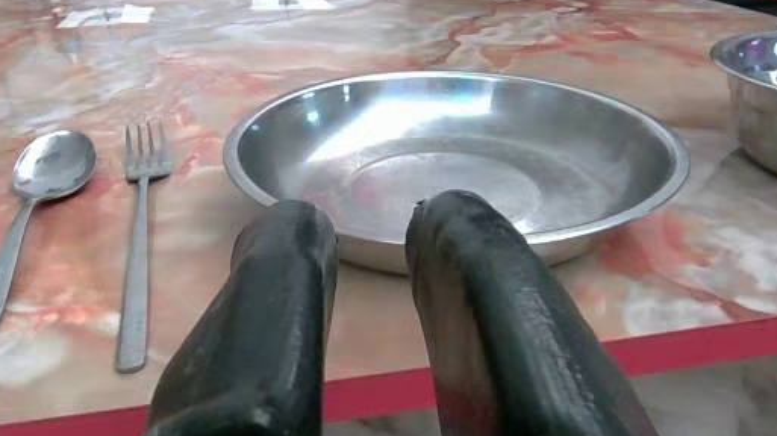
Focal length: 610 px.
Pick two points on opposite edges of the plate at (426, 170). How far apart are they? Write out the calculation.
Physical size ~ 18.8 cm
Opposite edges: (234, 184), (687, 152)
Size in the image = sqrt((687 - 234)**2 + (184 - 152)**2) = 454 px
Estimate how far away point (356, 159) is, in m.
0.300
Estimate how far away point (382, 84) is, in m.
0.329
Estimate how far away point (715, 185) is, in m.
0.280
